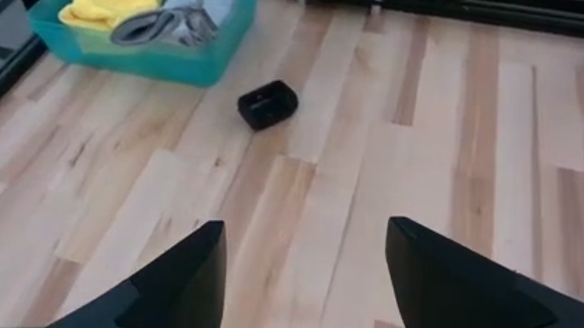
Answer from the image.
Q: What's the distance from my viewpoint to the point at (x=553, y=247) (centimetres)?
A: 43.8
Q: What's the distance from my viewpoint to the point at (x=250, y=288) (centimetres)?
A: 40.7
Q: What's the distance from my viewpoint to the point at (x=490, y=280) (centimetres)?
A: 7.4
Q: What's the distance from my viewpoint to the point at (x=573, y=294) (centimetres)?
A: 41.0
Q: What's the distance from my viewpoint to the point at (x=415, y=300) (centimetres)?
A: 9.1
Q: What's the distance from my viewpoint to the point at (x=202, y=213) (centimetres)?
A: 45.4
